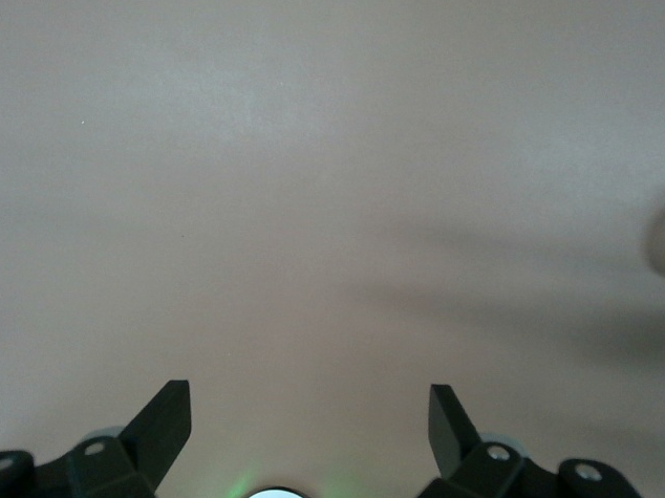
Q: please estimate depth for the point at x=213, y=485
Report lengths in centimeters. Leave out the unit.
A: 68.3
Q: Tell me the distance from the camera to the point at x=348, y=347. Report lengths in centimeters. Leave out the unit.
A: 61.7
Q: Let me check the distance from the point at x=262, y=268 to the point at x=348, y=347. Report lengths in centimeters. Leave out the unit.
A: 17.6
